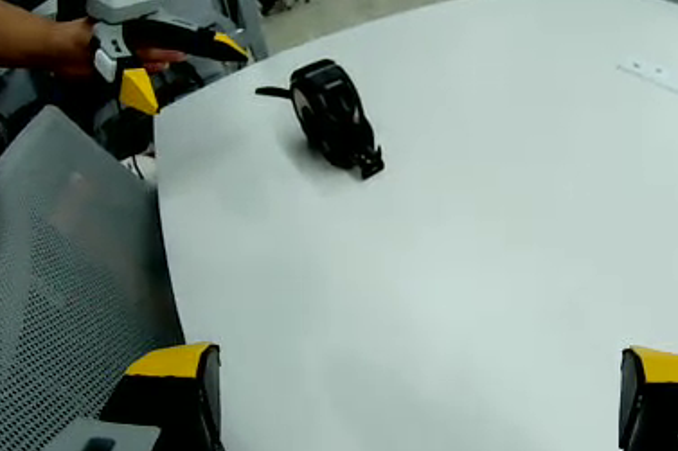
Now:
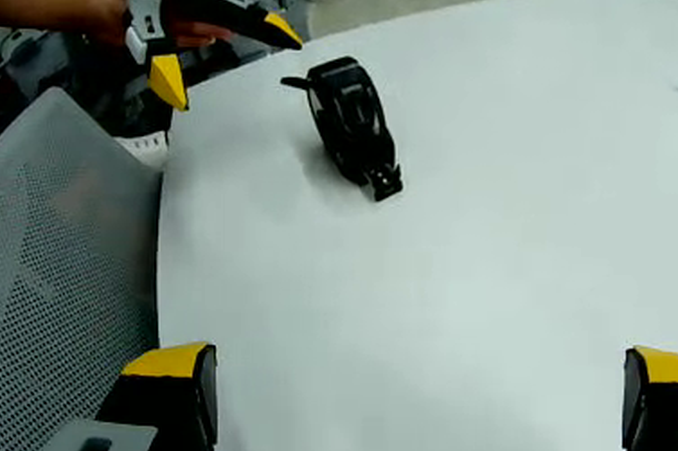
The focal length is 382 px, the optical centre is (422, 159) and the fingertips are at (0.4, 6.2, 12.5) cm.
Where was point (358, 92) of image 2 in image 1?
[340, 86]
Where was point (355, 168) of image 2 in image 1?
[341, 153]
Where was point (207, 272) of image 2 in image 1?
[209, 270]
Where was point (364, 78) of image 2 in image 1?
[343, 75]
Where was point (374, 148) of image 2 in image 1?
[357, 134]
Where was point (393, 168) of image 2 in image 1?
[374, 150]
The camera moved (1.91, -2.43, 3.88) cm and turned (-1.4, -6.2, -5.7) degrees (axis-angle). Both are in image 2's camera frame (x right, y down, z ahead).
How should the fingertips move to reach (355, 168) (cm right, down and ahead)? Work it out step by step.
Match in image 1: (341, 153)
Lens distortion: small
Without the rotation = (341, 153) rotated by (1.4, 6.2, 5.7) degrees = (385, 138)
Parallax in x = 385 - 355 = 30 px
Pixels from centre = 385 - 422 = -37 px
Depth = (focal length × move right - pixels from centre × move ahead) / parallax = (382 × 1.91 - (-37) × 3.88) / 30 = (729.62 - (-143.56)) / 30 = 873.18 / 30 = 29.1 cm
Right of the camera = (x - centre x) × depth / focal length = (355 - 422) × 29.1 / 382 = -5.1 cm
Down from the camera = (y - centre y) × depth / focal length = (168 - 159) × 29.1 / 382 = 0.7 cm
From the fingertips = (right, down, depth) - fingertips = (-5.1, 0.7, 29.1) - (0.4, 6.2, 12.5) = (-5.5, -5.5, 16.6) cm
Between the fingers? no
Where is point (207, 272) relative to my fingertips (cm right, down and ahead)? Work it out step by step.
Match in image 1: (209, 270)
Lens distortion: too large to triangulate
Depth ≈ 23.6 cm
Right of the camera ≈ -15.5 cm
Down from the camera ≈ 8.1 cm
From the fingertips = (right, down, depth) - fingertips = (-15.5, 8.1, 23.6) - (0.4, 6.2, 12.5) = (-15.9, 1.9, 11.1) cm
Between the fingers? no
